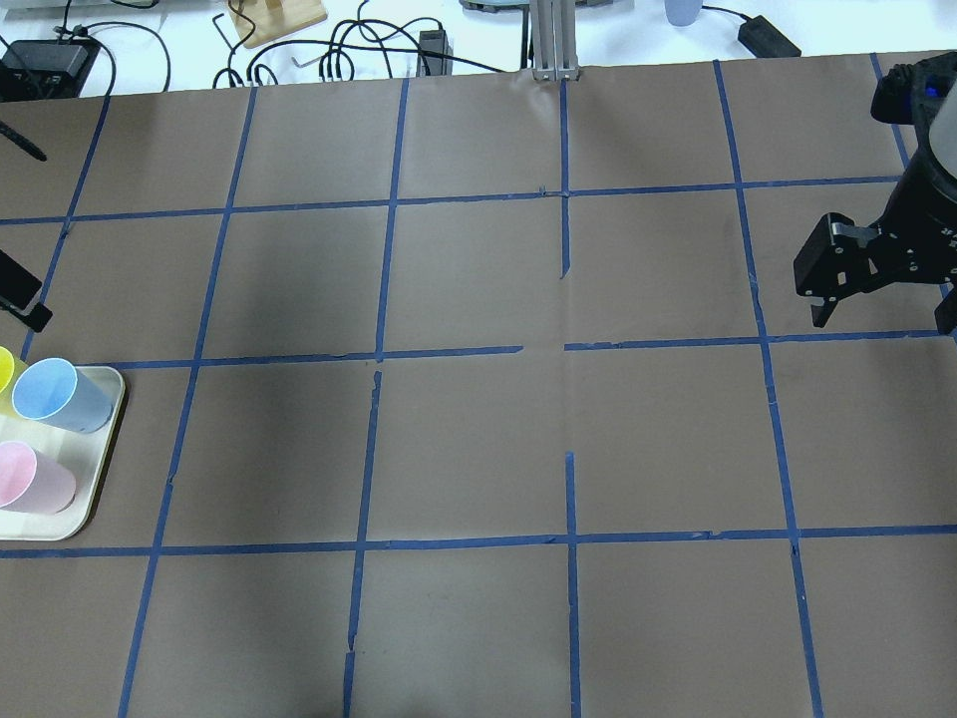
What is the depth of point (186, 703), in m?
0.738
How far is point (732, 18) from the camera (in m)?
1.210
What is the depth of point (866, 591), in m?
0.746
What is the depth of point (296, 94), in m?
1.090
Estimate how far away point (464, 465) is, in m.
0.829
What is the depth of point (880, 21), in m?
1.193
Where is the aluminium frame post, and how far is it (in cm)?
(554, 22), 97.3 cm
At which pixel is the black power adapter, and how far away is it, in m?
(32, 70), 1.228 m
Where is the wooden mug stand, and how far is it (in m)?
(270, 18), 1.260 m
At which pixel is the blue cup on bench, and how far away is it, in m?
(681, 13), 1.190 m
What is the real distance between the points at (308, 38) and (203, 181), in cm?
36.8
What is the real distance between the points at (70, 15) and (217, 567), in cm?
113.0
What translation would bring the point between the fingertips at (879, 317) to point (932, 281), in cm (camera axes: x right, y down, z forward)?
0.5, -2.0, -6.4
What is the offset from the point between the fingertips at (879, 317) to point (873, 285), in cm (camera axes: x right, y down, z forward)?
-3.3, -1.8, -6.2
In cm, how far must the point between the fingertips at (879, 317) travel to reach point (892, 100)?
16.6
